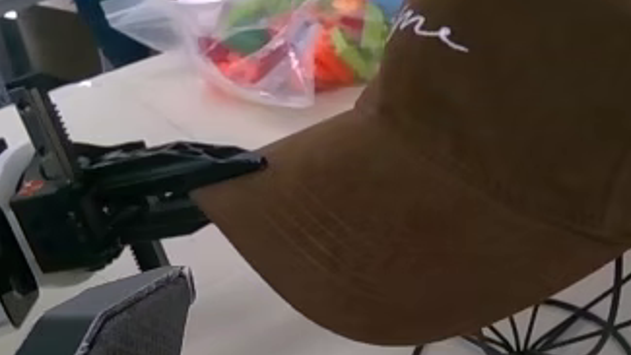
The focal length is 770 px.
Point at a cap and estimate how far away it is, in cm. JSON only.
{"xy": [562, 111], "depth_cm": 28.3}
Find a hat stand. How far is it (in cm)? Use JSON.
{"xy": [529, 350], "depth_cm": 42.1}
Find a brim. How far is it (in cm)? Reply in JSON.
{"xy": [381, 247], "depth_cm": 28.7}
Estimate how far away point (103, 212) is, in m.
0.323
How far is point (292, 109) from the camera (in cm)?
74.8
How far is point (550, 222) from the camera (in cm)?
28.8
